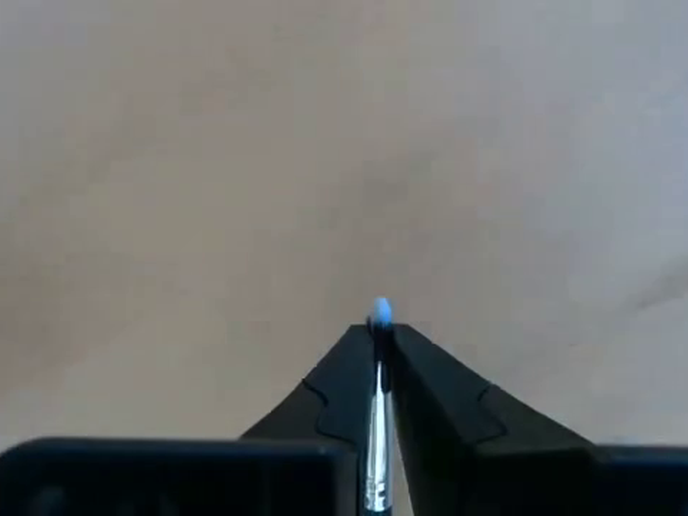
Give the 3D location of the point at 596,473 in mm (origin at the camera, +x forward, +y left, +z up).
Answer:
(35, -19, -16)

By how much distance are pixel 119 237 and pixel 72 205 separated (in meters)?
0.02

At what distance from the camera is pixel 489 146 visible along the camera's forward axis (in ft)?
0.39

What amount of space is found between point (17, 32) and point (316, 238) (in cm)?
9.8

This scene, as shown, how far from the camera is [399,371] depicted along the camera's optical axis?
8.0cm

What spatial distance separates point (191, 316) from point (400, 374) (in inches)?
2.87

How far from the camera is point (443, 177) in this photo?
0.12 m

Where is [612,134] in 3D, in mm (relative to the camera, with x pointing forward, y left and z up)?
(115, -65, 30)

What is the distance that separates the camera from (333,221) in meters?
0.12

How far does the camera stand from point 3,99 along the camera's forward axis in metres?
0.12

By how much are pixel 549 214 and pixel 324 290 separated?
0.198 ft

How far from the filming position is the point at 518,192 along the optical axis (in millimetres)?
118

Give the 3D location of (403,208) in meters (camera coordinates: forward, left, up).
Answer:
(0.121, -0.015, 0.013)

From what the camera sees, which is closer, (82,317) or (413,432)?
(413,432)

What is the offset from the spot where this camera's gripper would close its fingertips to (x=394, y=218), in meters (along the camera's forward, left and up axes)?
(0.012, -0.008, 0.030)

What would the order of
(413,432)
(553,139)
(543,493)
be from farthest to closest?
(553,139), (413,432), (543,493)

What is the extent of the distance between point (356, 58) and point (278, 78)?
20 mm

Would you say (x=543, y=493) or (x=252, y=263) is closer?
(x=543, y=493)

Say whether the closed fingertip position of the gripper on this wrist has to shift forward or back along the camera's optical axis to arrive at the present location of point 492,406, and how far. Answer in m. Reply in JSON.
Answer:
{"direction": "back", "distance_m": 0.043}

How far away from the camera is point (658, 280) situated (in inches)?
4.69

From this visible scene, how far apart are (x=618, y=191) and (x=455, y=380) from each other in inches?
2.93

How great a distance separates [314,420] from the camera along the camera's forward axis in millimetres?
61

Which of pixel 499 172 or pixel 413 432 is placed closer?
pixel 413 432

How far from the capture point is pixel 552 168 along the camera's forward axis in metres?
0.12

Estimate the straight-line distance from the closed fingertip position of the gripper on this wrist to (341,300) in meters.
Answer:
0.02

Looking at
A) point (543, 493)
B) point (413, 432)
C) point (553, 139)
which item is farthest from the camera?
point (553, 139)

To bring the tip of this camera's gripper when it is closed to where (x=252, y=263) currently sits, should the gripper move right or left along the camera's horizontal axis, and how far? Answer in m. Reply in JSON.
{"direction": "left", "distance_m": 0.029}
